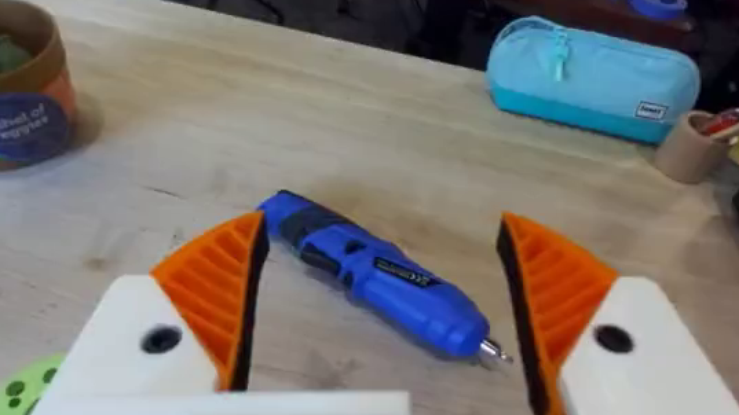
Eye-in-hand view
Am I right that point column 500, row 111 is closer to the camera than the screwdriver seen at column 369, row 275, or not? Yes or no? No.
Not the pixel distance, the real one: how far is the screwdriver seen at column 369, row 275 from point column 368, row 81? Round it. About 29 cm.
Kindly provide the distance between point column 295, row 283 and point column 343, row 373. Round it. About 9 cm.
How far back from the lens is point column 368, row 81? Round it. About 59 cm.
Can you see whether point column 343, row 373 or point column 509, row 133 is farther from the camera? Point column 509, row 133.
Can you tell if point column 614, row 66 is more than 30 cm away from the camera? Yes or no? Yes.
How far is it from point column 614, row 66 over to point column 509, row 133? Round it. About 13 cm.
